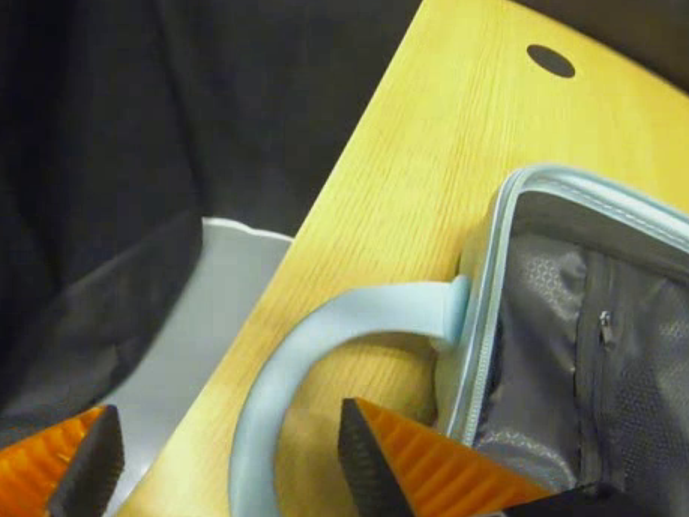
Find the depth of the spot at (451,176). [centimeters]

About 29.1 centimetres.

Find the depth of the spot at (101,230). [centimeters]

About 62.6 centimetres.

Find the depth of the spot at (198,247). [centimeters]

About 84.1 centimetres.

Find the depth of the spot at (536,93). [centimeters]

About 37.1 centimetres.

